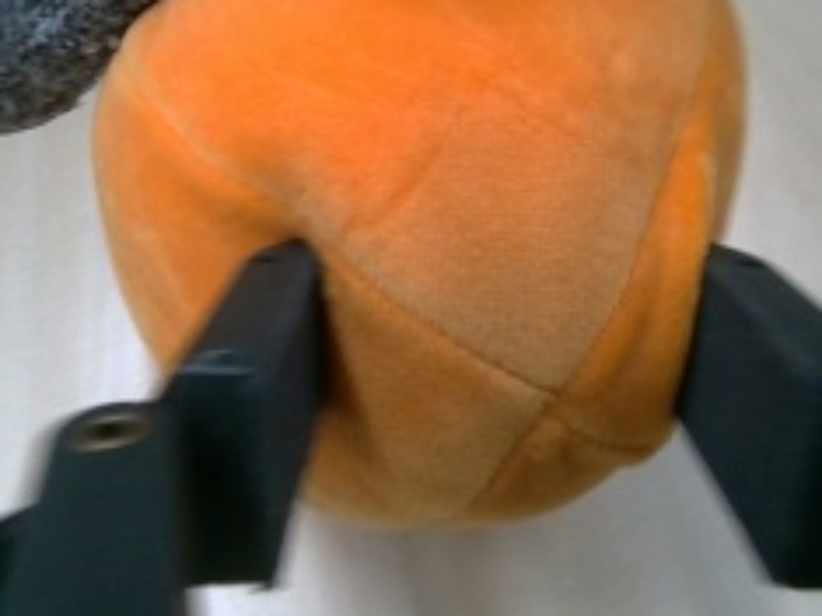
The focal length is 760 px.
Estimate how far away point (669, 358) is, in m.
0.089
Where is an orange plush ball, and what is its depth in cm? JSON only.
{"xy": [424, 89], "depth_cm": 8.3}
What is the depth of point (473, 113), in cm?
8.3
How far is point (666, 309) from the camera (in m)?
0.087
